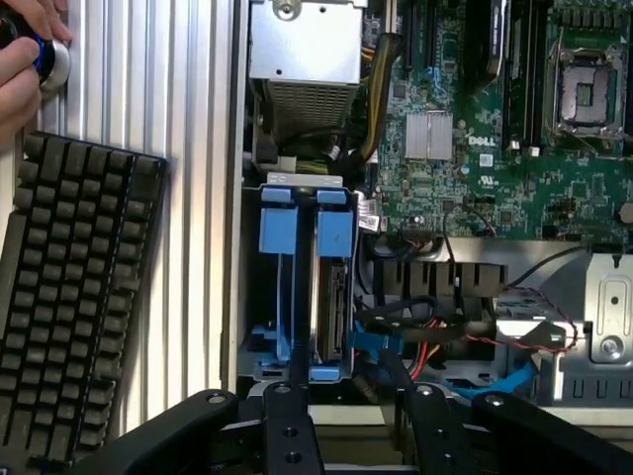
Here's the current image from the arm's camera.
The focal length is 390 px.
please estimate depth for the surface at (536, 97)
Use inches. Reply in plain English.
That's 14.6 in.
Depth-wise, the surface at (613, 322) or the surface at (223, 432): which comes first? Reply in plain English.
Should be the surface at (223, 432).
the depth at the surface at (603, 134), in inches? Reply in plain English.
Around 14.8 in.
